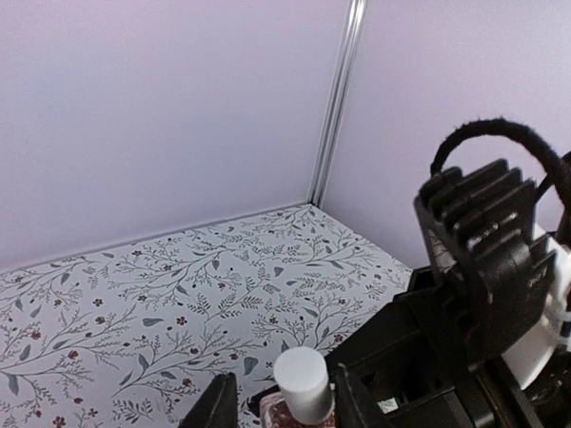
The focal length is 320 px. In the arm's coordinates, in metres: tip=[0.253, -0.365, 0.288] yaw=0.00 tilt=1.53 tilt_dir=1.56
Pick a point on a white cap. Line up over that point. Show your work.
White cap: pixel (302, 382)
Going straight down, the gripper lands at: (286, 387)
Error right in the picture ≈ 0.002 m
Error up in the picture ≈ -0.005 m
Picture right, in the arm's axes = (cos(yaw), sin(yaw)) = (cos(0.00), sin(0.00)) = (1.000, 0.000)
Picture up, in the arm's axes = (-sin(yaw), cos(yaw)) = (0.000, 1.000)
Move = error right * picture right + error up * picture up = 0.002 * (1.000, 0.000) + (-0.005) * (0.000, 1.000) = (0.002, -0.005) m
Target = tip + move = (0.253, -0.365) + (0.002, -0.005) = (0.255, -0.370) m
Distance to move = sqrt(0.002^2 + (-0.005)^2) = 0.005 m
Lined up before moving (within 0.02 m)? 0.005 < 0.02, so yes
